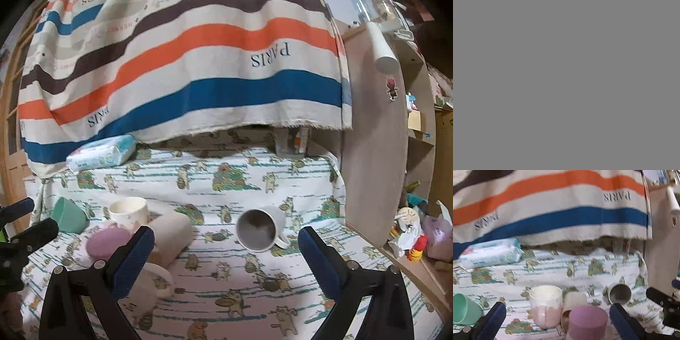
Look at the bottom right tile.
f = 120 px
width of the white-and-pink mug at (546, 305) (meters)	0.08
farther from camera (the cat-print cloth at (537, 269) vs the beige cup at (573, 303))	cat-print cloth
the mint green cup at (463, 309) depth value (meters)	0.29
